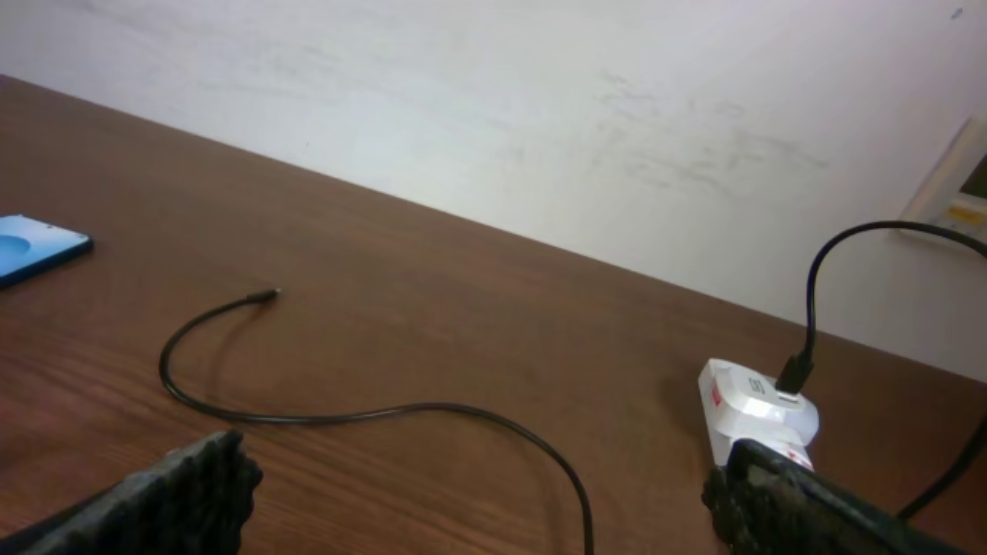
> Distance the end effector must still advance to draw even with the phone at (39, 245)?
A) 28 centimetres
B) 56 centimetres
A
> left/right distance from the fingertips to the phone at (39, 245)
A) 34 centimetres to the right
B) 34 centimetres to the left
B
